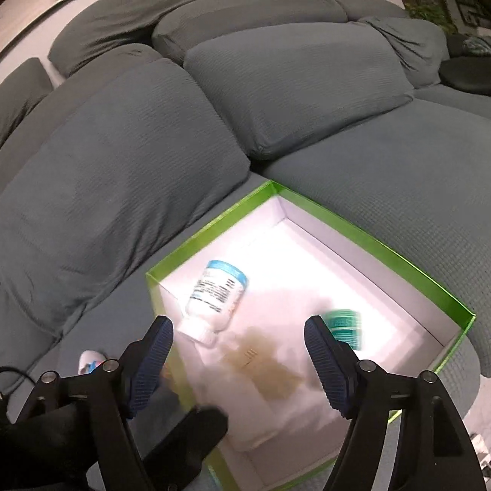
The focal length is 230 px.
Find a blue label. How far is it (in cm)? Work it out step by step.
Position in the image: (216, 295)
Endpoints: (193, 339), (232, 265)
Span in pixels = sqrt((232 - 193)^2 + (339 - 265)^2) = 84 px
True span: about 8.8 cm
Depth = focal length * true span / span in pixels = 230 * 8.8 / 84 = 24.1 cm
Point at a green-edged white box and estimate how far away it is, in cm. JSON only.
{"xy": [362, 259], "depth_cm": 19.9}
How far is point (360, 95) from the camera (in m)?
0.398
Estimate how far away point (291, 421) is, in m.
0.156
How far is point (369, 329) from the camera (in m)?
0.177
